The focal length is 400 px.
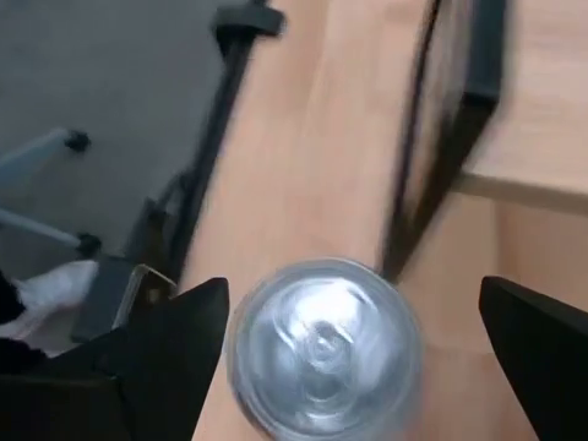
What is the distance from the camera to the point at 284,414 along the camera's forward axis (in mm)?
114

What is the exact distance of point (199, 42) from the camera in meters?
1.509

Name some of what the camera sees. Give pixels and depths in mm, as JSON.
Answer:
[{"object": "silver can", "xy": [322, 347], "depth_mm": 116}]

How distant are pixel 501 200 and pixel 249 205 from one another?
0.609 ft

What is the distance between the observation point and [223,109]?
12.33 inches

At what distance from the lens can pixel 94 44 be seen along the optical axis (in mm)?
1563

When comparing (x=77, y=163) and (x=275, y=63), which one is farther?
(x=77, y=163)

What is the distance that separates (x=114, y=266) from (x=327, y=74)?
0.707 feet

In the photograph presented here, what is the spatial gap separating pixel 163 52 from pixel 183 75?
153 mm

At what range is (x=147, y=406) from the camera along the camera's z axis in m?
0.068

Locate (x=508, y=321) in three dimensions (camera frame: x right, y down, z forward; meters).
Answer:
(0.050, 0.024, 0.089)

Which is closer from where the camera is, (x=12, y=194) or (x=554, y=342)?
(x=554, y=342)

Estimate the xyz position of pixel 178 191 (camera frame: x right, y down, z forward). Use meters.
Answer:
(-0.080, -0.020, 0.283)

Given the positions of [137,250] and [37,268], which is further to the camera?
[37,268]

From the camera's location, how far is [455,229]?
0.254 metres

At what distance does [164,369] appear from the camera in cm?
7.4

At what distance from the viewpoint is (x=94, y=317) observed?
20.1cm

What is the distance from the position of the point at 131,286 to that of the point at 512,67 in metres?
0.195
